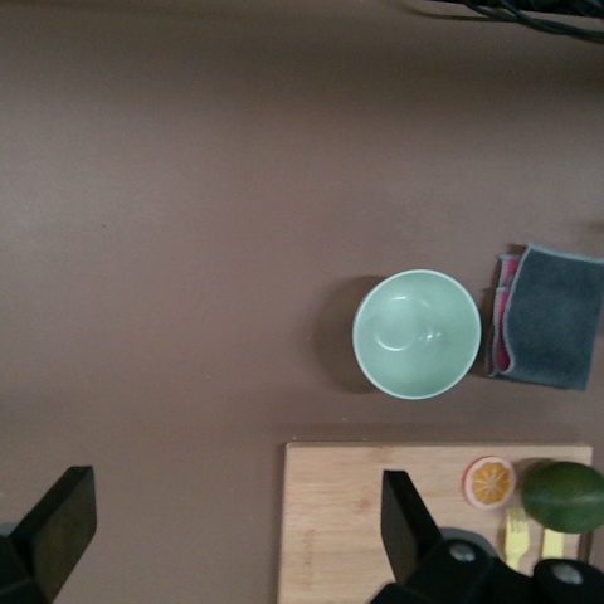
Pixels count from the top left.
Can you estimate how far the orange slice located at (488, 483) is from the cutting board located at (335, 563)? 179mm
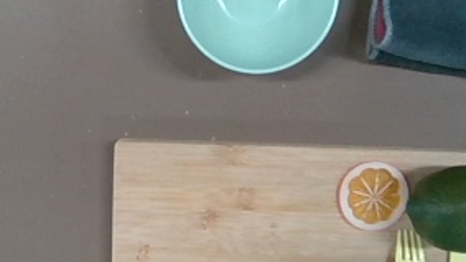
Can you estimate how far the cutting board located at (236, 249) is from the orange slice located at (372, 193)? 121mm
